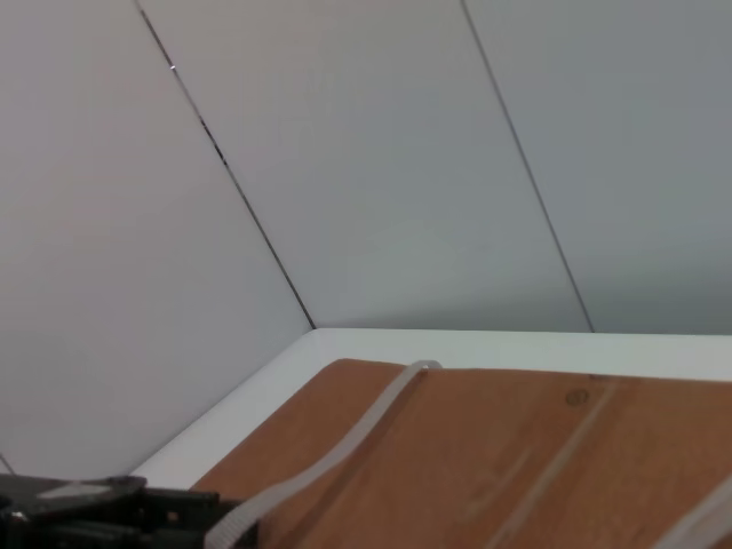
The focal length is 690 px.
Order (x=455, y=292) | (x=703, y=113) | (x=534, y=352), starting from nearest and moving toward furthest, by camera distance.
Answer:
(x=703, y=113) < (x=534, y=352) < (x=455, y=292)

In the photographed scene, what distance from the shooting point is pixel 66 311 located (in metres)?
0.855

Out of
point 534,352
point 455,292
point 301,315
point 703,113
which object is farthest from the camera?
point 301,315

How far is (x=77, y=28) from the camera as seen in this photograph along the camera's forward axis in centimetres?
86.5

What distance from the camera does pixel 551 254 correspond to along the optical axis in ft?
2.458

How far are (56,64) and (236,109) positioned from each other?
0.219 m

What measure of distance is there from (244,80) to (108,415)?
46.1 centimetres

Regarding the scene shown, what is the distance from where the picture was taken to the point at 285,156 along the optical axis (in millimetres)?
918

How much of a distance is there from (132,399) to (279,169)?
35.8cm

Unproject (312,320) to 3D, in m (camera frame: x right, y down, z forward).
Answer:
(-0.095, 0.070, 1.078)

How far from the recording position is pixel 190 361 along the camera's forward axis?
954mm

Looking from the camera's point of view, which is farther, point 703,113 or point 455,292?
point 455,292

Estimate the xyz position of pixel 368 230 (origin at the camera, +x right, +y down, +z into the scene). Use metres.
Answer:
(-0.006, -0.059, 0.897)

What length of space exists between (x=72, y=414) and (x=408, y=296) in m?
0.443

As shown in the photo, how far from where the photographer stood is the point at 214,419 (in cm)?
93.5

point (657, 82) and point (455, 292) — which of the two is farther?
point (455, 292)

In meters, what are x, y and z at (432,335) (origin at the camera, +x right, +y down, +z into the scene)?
(0.072, 0.073, 0.847)

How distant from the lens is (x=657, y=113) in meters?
0.600

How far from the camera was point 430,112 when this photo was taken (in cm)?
74.9

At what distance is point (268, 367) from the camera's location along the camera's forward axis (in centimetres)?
101.6

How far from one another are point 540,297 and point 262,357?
439 mm

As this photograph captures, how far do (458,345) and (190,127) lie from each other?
18.88 inches

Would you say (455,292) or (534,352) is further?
(455,292)
